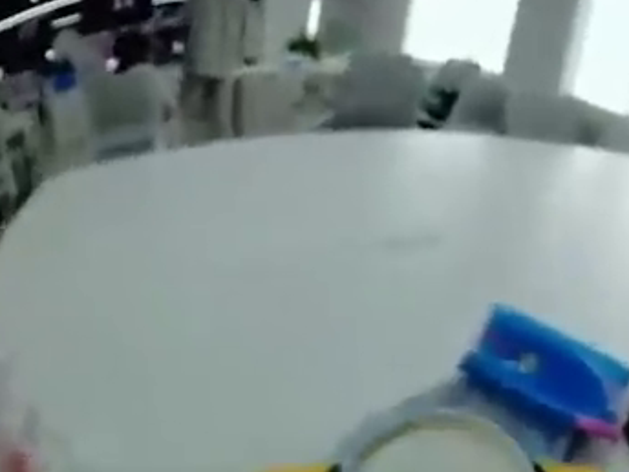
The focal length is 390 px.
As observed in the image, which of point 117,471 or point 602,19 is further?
point 602,19

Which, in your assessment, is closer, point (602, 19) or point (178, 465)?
point (178, 465)

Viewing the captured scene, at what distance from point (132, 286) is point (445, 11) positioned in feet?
13.081

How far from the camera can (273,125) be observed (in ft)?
9.504

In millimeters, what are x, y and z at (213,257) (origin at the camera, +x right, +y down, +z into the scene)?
(-126, 22, 471)

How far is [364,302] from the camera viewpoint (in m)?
0.391

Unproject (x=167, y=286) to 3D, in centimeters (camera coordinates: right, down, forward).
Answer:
(-17.0, 4.9, 42.0)

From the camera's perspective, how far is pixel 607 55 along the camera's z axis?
1828 millimetres

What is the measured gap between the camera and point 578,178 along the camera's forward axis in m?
0.885

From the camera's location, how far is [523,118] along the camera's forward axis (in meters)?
1.294

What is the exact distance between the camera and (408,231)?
53.5 centimetres

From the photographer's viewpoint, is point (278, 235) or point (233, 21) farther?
point (233, 21)

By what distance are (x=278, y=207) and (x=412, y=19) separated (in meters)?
4.188

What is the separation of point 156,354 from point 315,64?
10.253 feet

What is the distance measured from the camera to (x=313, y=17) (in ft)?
16.090

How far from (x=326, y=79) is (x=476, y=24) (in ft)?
4.871

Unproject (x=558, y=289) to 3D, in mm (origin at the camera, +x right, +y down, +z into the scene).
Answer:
(300, 60, 411)

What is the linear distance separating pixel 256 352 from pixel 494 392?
0.202m

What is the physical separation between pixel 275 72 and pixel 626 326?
111.15 inches

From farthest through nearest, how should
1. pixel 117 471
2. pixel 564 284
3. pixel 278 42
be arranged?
pixel 278 42
pixel 564 284
pixel 117 471

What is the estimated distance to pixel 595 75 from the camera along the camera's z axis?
1.958 meters

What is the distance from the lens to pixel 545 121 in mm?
1343

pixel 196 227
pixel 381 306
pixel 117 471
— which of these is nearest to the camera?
pixel 117 471
